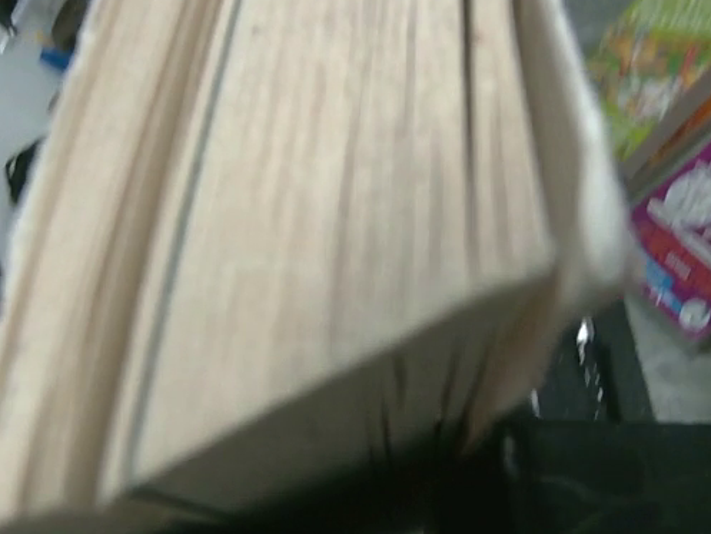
Q: depth check: pixel (647,80) vs pixel (23,50), which is farther
A: Pixel (23,50)
Q: I want to know how far pixel (647,80) is from pixel (23,50). In millimetres, please.
A: 2733 millimetres
Q: Checking: how far is pixel (690,394) from my camera right now in millimetres?
A: 451 millimetres
Q: More than 300 millimetres between the camera and pixel (631,65)? Return a boolean.
A: True
Q: From the camera, how far is pixel (693,109) in millimetres?
A: 496 millimetres
Q: I'm trying to tell which is farther from the camera, pixel (677,209) or pixel (604,30).
A: Pixel (604,30)
